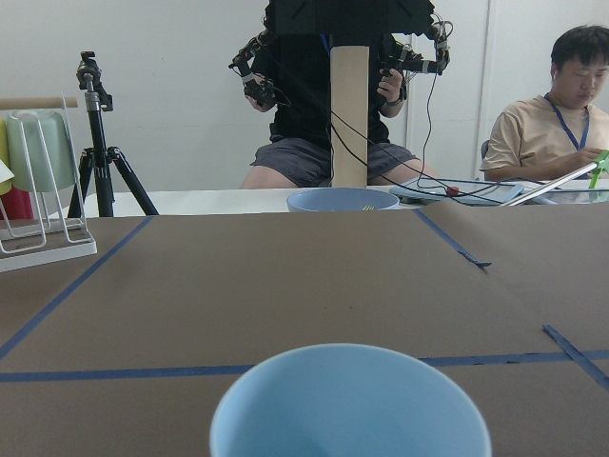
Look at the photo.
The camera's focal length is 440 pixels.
The surface at (x=564, y=172) lies at roughly 141.8 centimeters from the camera.
From where the picture was taken, the surface at (x=254, y=176) is about 142.3 centimeters away.
The surface at (x=546, y=394) is at a depth of 26.3 centimeters.
The depth at the surface at (x=572, y=396) is 26.1 centimeters.
The estimated distance from the surface at (x=195, y=202) to the surface at (x=572, y=396) is 105.7 centimeters.
The distance from the camera to the surface at (x=581, y=207) is 68.1 centimeters.
The distance from the surface at (x=546, y=394) to the surface at (x=580, y=158) is 133.4 centimeters.
